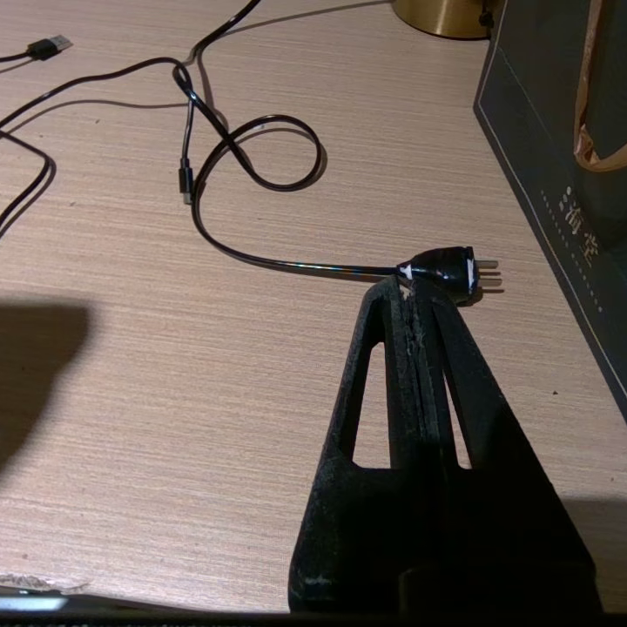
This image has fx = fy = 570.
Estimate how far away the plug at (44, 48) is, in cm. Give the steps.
Real span: about 3.3 cm
Endpoints: (28, 55), (68, 39)
Span in the image = sqrt((68 - 28)^2 + (55 - 39)^2) = 43 px
Depth = focal length * real span / span in the image = 570 * 3.3 / 43 = 43.7 cm
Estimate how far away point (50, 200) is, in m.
0.356
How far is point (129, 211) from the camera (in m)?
0.355
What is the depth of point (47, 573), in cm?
24.4
